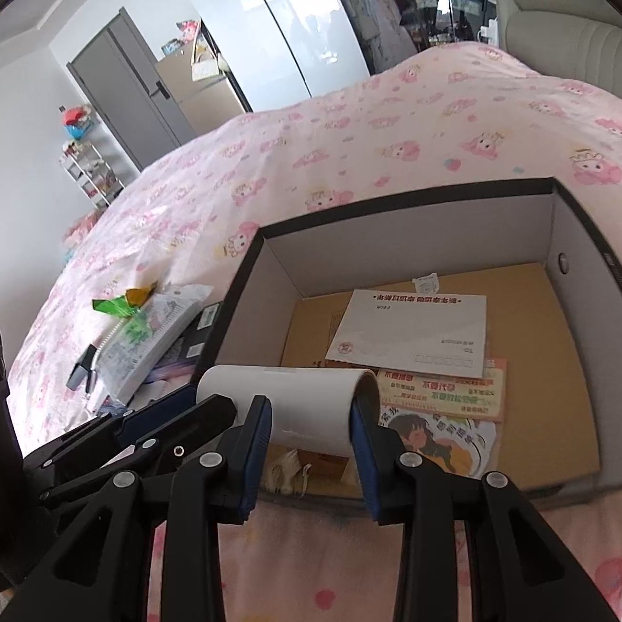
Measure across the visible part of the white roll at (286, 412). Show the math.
Physical span ≈ 3.6 cm
Edge pixels: (286, 446), (288, 368)
Span in pixels = √((288 − 286)² + (446 − 368)²) = 78 px
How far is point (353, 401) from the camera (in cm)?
11.5
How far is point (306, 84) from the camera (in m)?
1.33
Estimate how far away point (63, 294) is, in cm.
74.1
